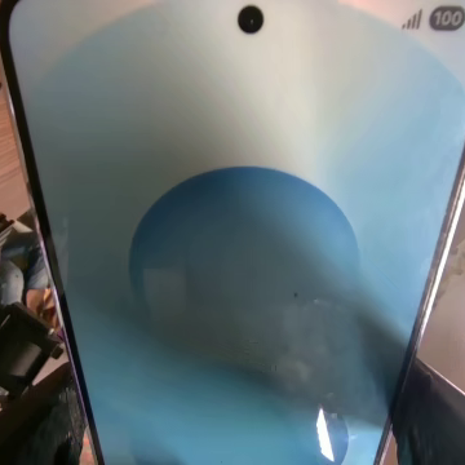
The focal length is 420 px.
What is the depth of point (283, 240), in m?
0.07
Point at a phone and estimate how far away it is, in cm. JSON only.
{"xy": [249, 131], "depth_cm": 6.7}
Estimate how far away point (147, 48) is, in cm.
6.1
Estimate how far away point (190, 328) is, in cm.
8.4
